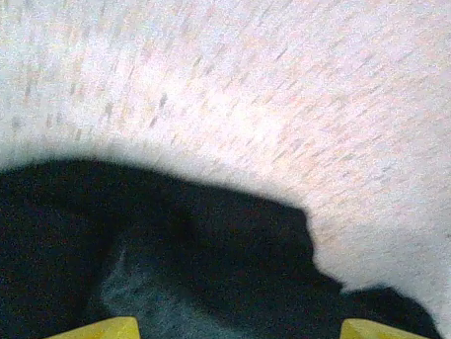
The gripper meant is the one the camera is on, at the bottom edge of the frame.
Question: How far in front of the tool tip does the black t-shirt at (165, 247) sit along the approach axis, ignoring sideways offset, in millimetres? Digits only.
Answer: 82

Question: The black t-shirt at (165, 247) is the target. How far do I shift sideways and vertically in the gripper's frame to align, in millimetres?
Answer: left by 35 / down by 30

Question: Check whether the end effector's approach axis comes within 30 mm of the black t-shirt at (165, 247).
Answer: No

